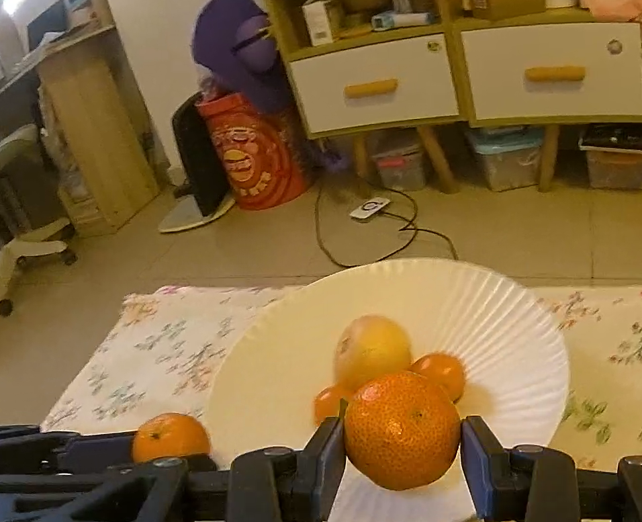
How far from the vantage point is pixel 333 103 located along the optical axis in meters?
1.09

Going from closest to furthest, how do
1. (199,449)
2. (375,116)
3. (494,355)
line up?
(199,449), (494,355), (375,116)

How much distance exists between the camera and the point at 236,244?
1285mm

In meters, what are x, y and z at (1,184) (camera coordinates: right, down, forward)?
(-1.279, -0.331, 1.673)

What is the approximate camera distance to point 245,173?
1360 millimetres

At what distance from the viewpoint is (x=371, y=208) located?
118.0 cm

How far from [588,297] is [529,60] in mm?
724

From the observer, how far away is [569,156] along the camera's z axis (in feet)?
3.39

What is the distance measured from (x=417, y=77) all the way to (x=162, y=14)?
0.95 m

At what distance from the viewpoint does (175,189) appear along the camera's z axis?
1.78m

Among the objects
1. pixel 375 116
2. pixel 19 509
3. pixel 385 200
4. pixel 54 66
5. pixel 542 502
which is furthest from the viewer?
pixel 54 66

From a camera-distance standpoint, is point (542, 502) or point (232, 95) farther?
point (232, 95)

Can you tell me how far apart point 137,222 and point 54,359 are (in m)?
0.67

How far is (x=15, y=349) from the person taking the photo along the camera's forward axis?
130.9cm

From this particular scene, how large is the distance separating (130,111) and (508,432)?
1.89m

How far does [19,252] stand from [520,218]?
68.05 inches

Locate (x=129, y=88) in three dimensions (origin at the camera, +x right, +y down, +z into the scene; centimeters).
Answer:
(-73.2, -65.0, 170.0)

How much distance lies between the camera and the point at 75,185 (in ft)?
5.45

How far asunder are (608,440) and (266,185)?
122.3 cm

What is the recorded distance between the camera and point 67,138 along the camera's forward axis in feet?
4.99

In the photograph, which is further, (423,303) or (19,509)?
(423,303)

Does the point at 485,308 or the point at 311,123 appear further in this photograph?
the point at 311,123

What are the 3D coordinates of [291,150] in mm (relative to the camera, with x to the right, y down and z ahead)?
(-85, -305, 1357)
